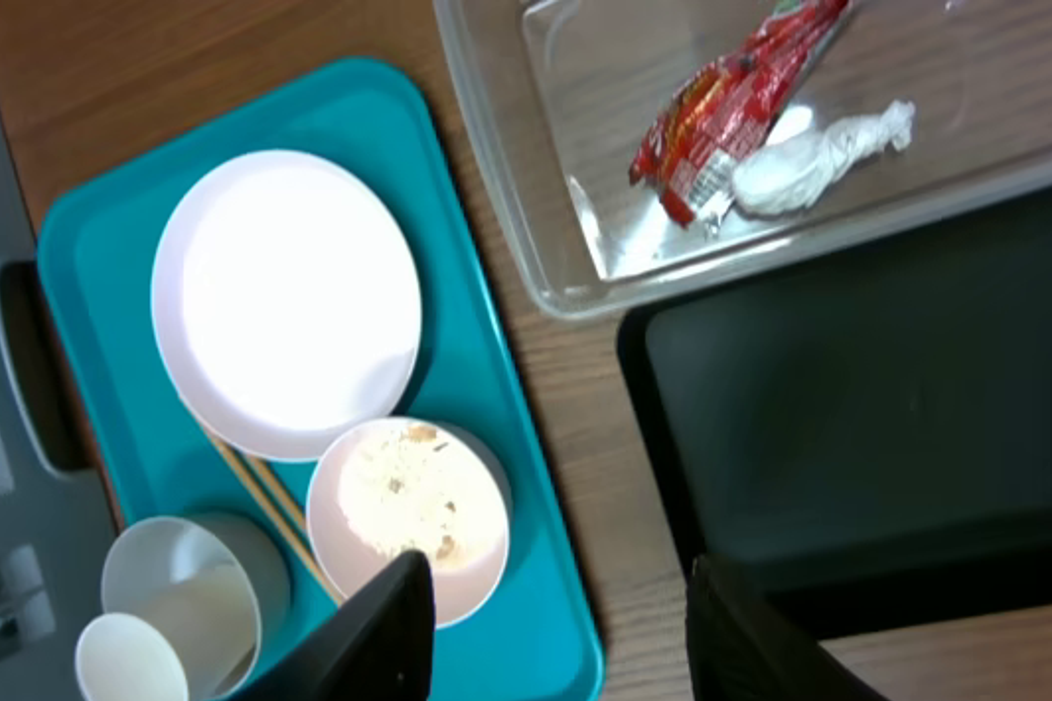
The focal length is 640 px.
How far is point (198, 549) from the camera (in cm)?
43.9
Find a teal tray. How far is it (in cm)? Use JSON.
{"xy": [520, 654], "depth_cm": 39.8}
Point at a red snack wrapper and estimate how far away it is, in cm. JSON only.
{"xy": [713, 125], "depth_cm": 30.7}
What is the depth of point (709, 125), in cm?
30.7
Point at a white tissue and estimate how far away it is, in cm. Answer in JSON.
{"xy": [784, 176], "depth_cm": 30.6}
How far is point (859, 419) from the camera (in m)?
0.34
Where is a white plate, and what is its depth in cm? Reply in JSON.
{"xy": [283, 283], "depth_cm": 39.6}
